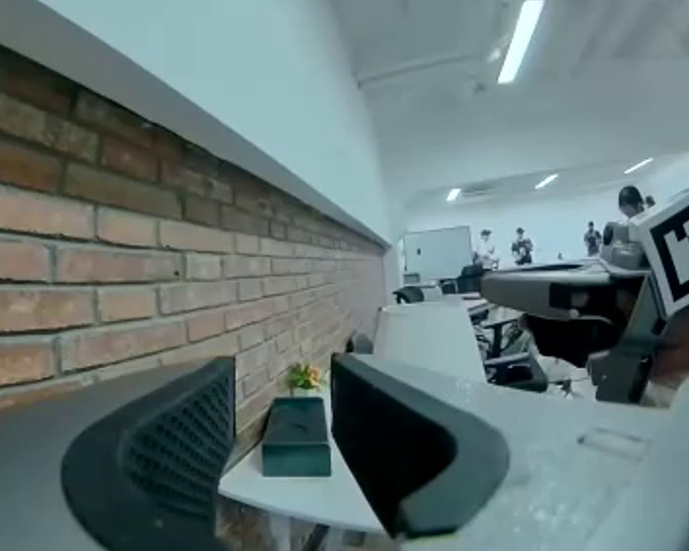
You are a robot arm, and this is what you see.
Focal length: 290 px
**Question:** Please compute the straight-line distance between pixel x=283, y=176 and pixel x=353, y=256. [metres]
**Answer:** 1.334

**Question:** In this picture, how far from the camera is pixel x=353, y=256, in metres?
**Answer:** 2.014

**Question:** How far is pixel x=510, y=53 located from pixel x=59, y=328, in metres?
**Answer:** 3.307

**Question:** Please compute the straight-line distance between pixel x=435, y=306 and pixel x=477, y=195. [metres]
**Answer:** 4.768

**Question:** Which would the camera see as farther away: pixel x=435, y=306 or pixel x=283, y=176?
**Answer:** pixel x=283, y=176

